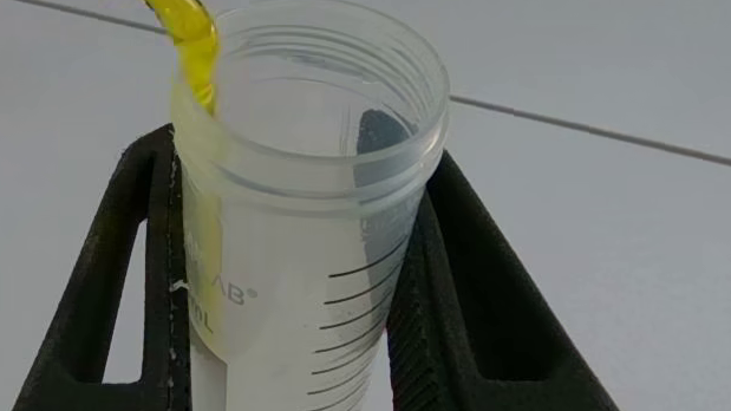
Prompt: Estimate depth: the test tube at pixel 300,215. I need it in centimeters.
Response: Maybe 13.2 centimeters.

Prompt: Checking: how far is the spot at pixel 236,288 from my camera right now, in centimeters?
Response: 14.6 centimeters or so.

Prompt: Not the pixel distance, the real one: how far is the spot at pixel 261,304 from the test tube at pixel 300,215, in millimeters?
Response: 24 millimeters

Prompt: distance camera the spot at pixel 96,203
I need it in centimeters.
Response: Depth: 37.0 centimeters.

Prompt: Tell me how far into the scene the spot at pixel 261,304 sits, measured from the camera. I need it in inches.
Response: Its depth is about 5.8 inches.

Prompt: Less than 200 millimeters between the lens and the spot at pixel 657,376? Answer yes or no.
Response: No.

